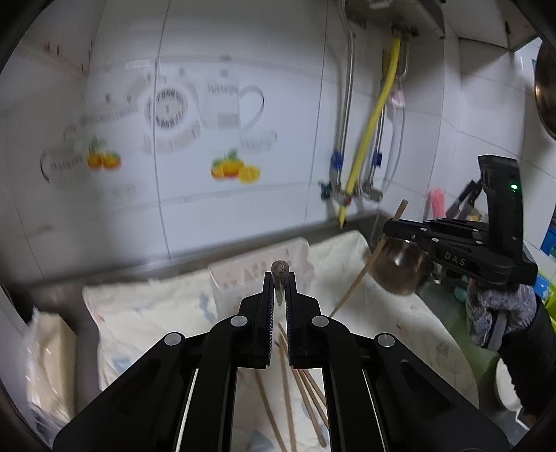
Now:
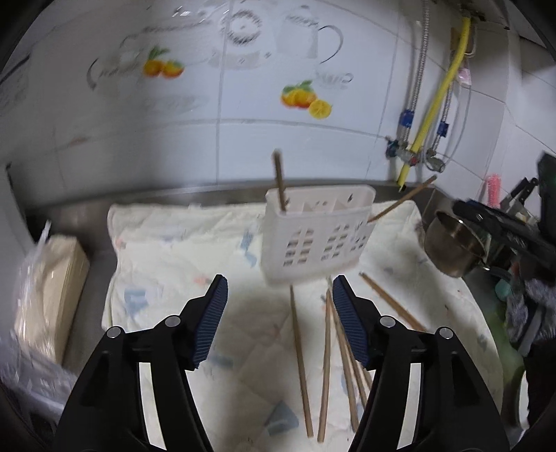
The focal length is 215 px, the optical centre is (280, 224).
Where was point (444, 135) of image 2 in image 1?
[379, 164]
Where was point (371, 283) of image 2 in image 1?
hidden
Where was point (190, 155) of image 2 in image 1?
[141, 236]
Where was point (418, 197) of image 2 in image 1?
[362, 225]
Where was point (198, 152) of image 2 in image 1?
[147, 232]
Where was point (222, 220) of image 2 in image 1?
[179, 289]
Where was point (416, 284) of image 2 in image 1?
[365, 312]
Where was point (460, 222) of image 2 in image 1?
[407, 241]
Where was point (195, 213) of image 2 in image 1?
[155, 286]
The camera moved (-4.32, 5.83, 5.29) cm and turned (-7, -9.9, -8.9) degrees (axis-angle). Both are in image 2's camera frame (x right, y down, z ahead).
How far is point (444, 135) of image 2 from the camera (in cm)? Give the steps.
Match in image 1: (379, 164)
Lens distortion: too large to triangulate
Depth: about 39.0 cm
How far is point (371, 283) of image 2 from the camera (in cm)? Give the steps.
Match in image 1: hidden, so can't triangulate
Depth: about 35.8 cm
